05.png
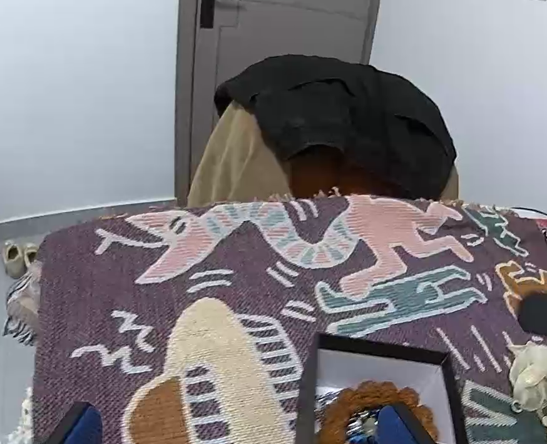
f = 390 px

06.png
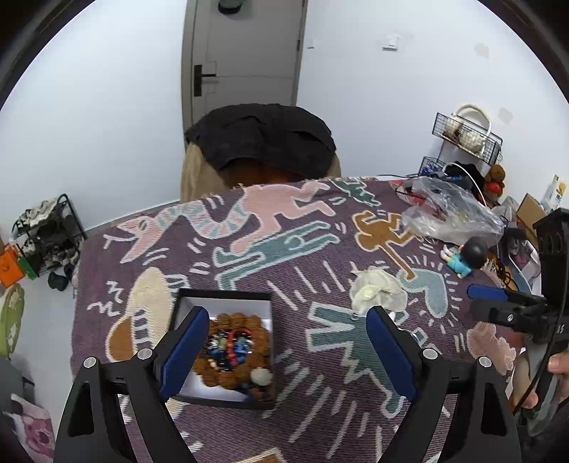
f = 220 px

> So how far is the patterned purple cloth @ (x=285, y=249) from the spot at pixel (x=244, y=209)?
12.6 centimetres
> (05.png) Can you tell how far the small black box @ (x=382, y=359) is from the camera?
25.3 centimetres
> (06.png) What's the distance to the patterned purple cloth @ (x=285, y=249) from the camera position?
35.6 centimetres
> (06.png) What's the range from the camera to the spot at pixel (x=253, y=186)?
43.4 centimetres
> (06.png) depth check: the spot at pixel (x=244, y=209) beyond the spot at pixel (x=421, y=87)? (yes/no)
No
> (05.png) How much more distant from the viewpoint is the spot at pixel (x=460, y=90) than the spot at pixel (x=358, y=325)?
90.0 centimetres
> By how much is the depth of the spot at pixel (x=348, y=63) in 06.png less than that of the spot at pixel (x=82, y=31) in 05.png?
32.1 centimetres
